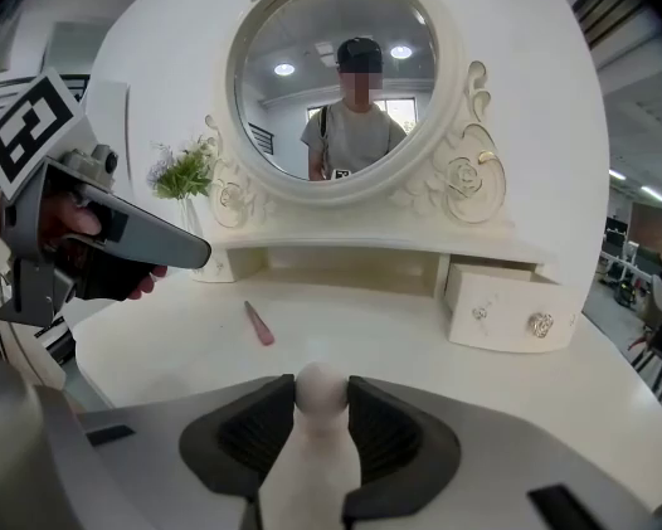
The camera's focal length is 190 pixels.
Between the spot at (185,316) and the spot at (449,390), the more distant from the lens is the spot at (185,316).
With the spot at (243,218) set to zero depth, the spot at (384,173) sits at -128 millimeters.
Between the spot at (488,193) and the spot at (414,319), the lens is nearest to the spot at (414,319).
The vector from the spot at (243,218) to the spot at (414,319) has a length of 434 millimeters.
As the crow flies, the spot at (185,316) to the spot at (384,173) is 417 millimeters.
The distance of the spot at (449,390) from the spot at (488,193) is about 330 millimeters.
